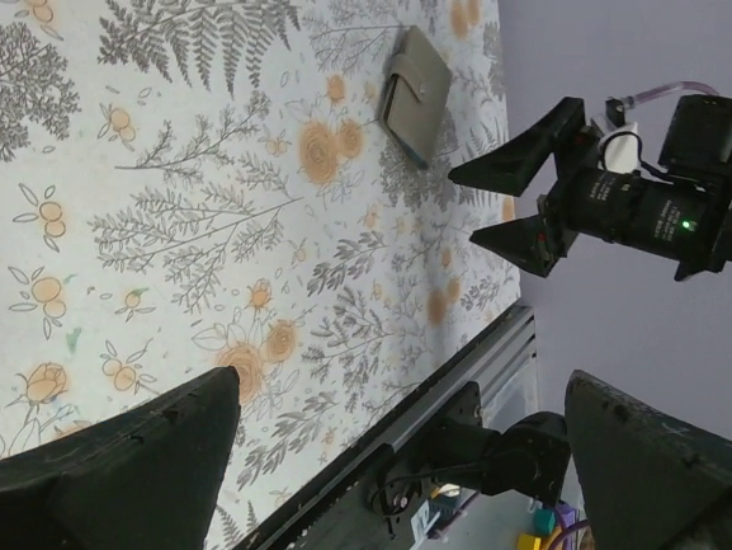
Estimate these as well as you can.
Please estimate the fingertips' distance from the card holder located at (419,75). The gap is 406mm.
